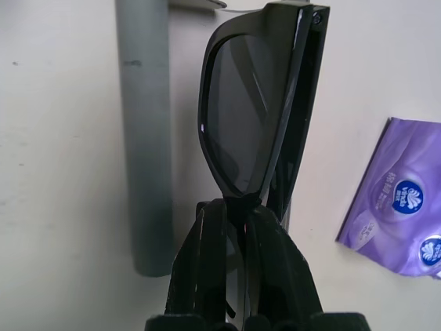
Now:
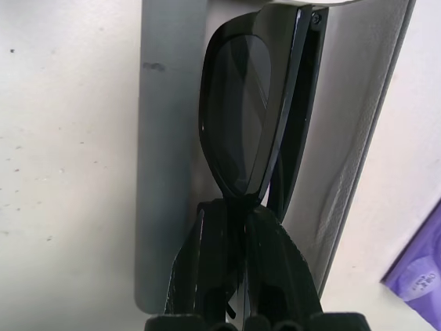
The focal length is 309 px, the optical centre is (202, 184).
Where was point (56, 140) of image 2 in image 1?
[52, 134]
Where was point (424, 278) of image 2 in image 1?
[367, 228]
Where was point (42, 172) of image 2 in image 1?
[41, 164]
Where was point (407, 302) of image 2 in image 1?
[357, 250]
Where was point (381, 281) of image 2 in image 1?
[336, 239]
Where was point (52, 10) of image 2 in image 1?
[44, 26]
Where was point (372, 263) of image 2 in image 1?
[326, 225]
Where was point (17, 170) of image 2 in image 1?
[19, 163]
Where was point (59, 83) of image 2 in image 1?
[52, 85]
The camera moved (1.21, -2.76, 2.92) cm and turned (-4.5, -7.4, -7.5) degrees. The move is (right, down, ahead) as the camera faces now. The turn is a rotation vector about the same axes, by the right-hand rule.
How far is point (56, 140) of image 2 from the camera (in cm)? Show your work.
In image 1: (52, 134)
Lens distortion: small
With the camera's turn undone = (52, 134) rotated by (4.5, 7.4, 7.5) degrees = (105, 96)
Disparity in x = 105 - 56 = 49 px
Pixels from centre = 105 - 202 = -97 px
Depth = (focal length * move right - pixels from centre * move ahead) / disparity = (309 * 1.21 - (-97) * 2.92) / 49 = (373.89 - (-283.24)) / 49 = 657.13 / 49 = 13.4 cm
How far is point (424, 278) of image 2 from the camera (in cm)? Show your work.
In image 1: (367, 228)
Lens distortion: small
With the camera's turn undone = (367, 228) rotated by (4.5, 7.4, 7.5) degrees = (414, 231)
Disparity in y = 231 - 278 = -47 px
Pixels from centre = 231 - 184 = 47 px
Depth = (focal length * move down - pixels from centre * move ahead) / disparity = (309 * (-2.76) - 47 * 2.92) / (-47) = (-852.84 - 137.24) / (-47) = -990.08 / (-47) = 21.1 cm
